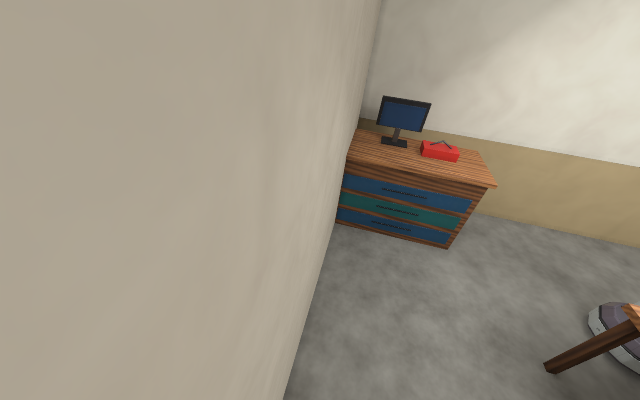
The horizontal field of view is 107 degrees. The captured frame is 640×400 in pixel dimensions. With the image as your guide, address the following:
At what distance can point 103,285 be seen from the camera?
6.42 inches

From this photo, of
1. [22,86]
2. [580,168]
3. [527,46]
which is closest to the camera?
[22,86]

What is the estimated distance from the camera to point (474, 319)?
2018 mm

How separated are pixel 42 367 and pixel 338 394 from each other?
1841 mm

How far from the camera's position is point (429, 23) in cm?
214.6

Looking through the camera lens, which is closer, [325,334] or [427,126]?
[325,334]

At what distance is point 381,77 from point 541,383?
283.6cm

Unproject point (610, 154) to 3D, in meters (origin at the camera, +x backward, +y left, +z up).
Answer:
(-2.406, -2.902, 0.455)

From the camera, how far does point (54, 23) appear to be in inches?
4.36

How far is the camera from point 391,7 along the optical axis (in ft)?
7.033

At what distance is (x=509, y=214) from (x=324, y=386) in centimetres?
297.6

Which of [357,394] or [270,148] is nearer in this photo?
[270,148]

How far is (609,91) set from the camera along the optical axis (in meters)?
2.124

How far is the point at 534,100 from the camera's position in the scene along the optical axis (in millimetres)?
2294

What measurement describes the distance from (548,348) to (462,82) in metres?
2.389

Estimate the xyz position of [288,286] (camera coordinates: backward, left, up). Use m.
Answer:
(-0.834, 0.109, -0.300)

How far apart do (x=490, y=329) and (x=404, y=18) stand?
2.770 m

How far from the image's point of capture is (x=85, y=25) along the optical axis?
4.80 inches

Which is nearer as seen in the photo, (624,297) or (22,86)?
(22,86)

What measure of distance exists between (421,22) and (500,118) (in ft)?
4.054

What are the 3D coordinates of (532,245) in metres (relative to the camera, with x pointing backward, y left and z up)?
(-2.768, -2.442, -0.523)

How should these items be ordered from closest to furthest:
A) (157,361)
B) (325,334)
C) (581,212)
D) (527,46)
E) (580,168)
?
(157,361)
(325,334)
(527,46)
(580,168)
(581,212)

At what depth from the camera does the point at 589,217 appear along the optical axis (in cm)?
282.2
